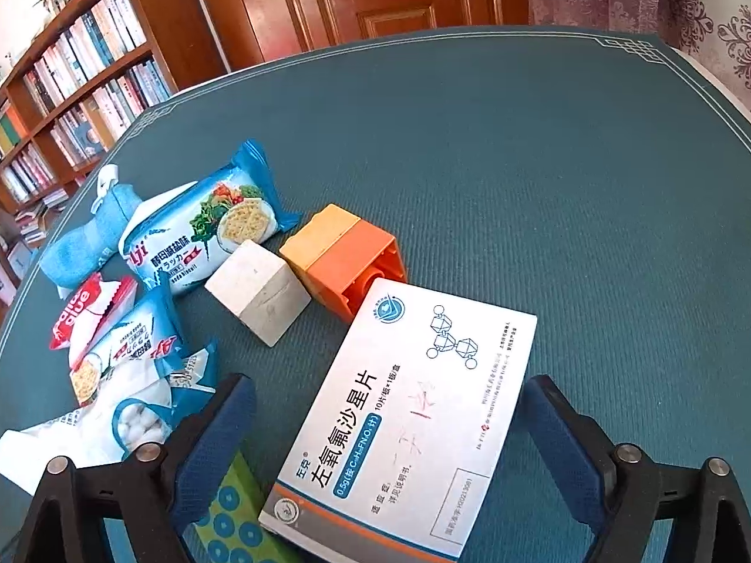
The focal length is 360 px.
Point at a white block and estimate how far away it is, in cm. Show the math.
Pixel: (255, 282)
Edge pixels: (237, 316), (286, 262)
Apparent size = sqrt((286 - 237)^2 + (316 - 262)^2) = 73 px
Physical size ≈ 2.9 cm
Depth = focal length * physical size / apparent size = 360 * 2.9 / 73 = 14.3 cm
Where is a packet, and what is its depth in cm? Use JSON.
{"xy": [189, 229], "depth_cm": 15.9}
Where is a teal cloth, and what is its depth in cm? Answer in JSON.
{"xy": [568, 175], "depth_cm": 17.9}
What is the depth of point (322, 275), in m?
0.131
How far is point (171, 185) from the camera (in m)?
0.264
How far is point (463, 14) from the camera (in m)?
0.698
